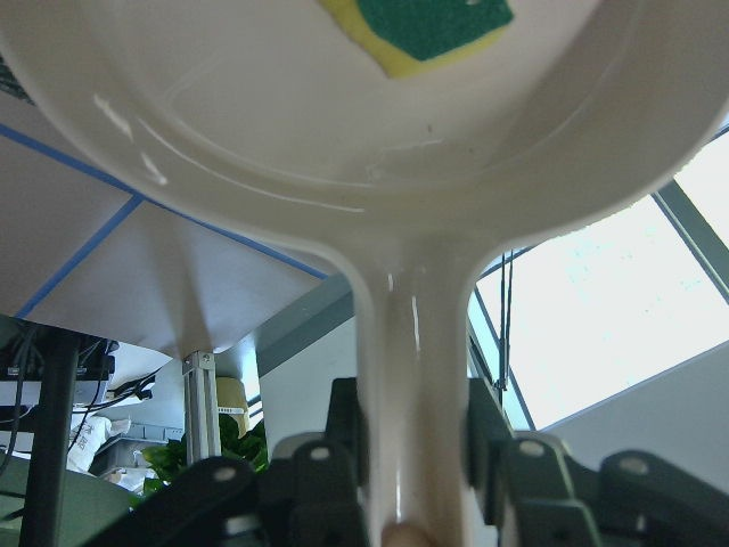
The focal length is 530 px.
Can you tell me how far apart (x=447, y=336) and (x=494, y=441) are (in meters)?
0.030

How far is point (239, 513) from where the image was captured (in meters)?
0.096

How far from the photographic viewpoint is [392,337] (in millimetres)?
137

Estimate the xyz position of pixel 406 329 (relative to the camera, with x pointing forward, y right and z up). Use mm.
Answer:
(137, 8, -15)

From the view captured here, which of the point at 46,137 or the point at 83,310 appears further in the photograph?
the point at 83,310

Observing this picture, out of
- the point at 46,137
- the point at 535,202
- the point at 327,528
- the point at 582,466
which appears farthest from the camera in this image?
the point at 46,137

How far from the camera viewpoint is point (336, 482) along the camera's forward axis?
95 mm

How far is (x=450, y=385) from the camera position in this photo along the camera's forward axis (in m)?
0.133

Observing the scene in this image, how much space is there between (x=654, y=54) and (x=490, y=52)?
0.170 ft

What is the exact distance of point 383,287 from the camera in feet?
0.461

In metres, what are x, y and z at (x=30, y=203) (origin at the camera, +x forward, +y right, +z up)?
(0.446, -0.289, 0.058)

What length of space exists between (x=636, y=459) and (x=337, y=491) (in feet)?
0.190

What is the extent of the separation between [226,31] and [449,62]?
2.97 inches

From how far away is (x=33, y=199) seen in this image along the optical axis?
1.455 ft

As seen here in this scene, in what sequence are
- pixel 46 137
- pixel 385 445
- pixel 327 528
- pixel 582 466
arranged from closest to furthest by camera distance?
pixel 327 528 < pixel 582 466 < pixel 385 445 < pixel 46 137

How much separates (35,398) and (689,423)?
1518 millimetres

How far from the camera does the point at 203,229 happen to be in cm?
52.0

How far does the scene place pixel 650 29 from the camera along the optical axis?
17.1 cm

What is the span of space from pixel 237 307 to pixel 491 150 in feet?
1.679

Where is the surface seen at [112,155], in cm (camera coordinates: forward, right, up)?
(13.4, -6.6, 3.0)

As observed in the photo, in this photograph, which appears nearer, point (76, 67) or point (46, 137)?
point (76, 67)

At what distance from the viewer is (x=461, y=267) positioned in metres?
0.142

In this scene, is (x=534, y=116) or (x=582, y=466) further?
(x=534, y=116)
